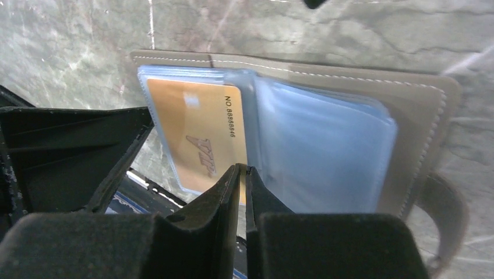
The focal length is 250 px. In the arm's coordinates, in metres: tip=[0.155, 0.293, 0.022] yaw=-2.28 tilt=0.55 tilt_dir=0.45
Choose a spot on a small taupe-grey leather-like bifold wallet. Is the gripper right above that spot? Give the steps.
Small taupe-grey leather-like bifold wallet: pixel (419, 97)
Spot straight below the gripper: (252, 157)
Offset right in the image ~ 0.071 m
Offset up in the image ~ 0.060 m
Image right, in the arm's axes = (cos(yaw), sin(yaw)) = (cos(-2.28), sin(-2.28)) = (-0.651, -0.759)
Image up, in the arm's axes = (-sin(yaw), cos(yaw)) = (0.759, -0.651)
Move = offset right * image right + offset up * image up = 0.071 * (-0.651, -0.759) + 0.060 * (0.759, -0.651) = (-0.001, -0.093) m
Goal = tip + move = (0.155, 0.293) + (-0.001, -0.093) = (0.154, 0.200) m
Distance to move = sqrt((-0.001)**2 + (-0.093)**2) = 0.093 m
Lined up (within 0.02 m)? 0.093 >= 0.02, so no
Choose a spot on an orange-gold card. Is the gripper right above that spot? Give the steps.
Orange-gold card: pixel (198, 107)
Spot straight below the gripper: (252, 157)
Offset right in the image ~ -0.025 m
Offset up in the image ~ 0.037 m
Image right, in the arm's axes = (cos(yaw), sin(yaw)) = (cos(-2.28), sin(-2.28)) = (-0.651, -0.759)
Image up, in the arm's axes = (-sin(yaw), cos(yaw)) = (0.759, -0.651)
Move = offset right * image right + offset up * image up = -0.025 * (-0.651, -0.759) + 0.037 * (0.759, -0.651) = (0.044, -0.005) m
Goal = tip + move = (0.155, 0.293) + (0.044, -0.005) = (0.199, 0.288) m
Distance to move = sqrt(0.044**2 + (-0.005)**2) = 0.044 m
Lined up (within 0.02 m)? 0.044 >= 0.02, so no
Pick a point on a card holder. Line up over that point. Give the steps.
Card holder: pixel (321, 132)
Spot straight below the gripper: (252, 157)
Offset right in the image ~ 0.040 m
Offset up in the image ~ 0.035 m
Image right, in the arm's axes = (cos(yaw), sin(yaw)) = (cos(-2.28), sin(-2.28)) = (-0.651, -0.759)
Image up, in the arm's axes = (-sin(yaw), cos(yaw)) = (0.759, -0.651)
Move = offset right * image right + offset up * image up = 0.040 * (-0.651, -0.759) + 0.035 * (0.759, -0.651) = (0.001, -0.053) m
Goal = tip + move = (0.155, 0.293) + (0.001, -0.053) = (0.156, 0.240) m
Distance to move = sqrt(0.001**2 + (-0.053)**2) = 0.053 m
Lined up to begin with (within 0.02 m)? 0.053 >= 0.02, so no
